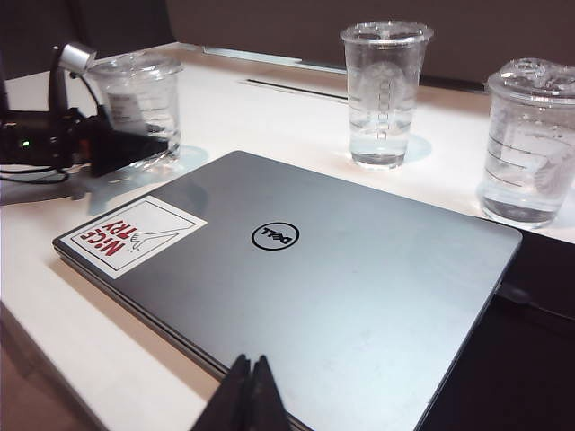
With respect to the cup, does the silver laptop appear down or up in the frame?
down
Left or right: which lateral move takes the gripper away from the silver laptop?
left
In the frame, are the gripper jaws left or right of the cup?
left
